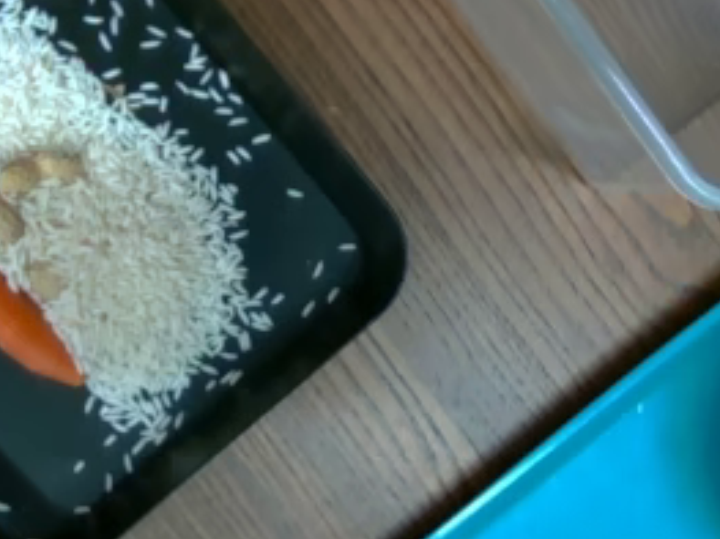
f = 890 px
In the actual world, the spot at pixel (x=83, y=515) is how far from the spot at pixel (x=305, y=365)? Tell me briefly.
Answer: Approximately 3.8 inches.
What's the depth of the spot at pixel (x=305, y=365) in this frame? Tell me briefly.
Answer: About 12.3 inches.
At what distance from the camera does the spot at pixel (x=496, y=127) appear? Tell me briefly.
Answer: Close to 13.0 inches.
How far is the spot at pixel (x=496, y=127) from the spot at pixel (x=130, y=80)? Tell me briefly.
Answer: roughly 5.2 inches
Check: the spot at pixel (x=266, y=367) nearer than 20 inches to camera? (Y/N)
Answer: Y
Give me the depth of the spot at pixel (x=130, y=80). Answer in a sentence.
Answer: It's about 12.3 inches away.
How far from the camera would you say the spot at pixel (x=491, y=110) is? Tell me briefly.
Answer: Approximately 13.0 inches.
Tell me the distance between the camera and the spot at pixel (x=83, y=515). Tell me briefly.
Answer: Around 12.4 inches.
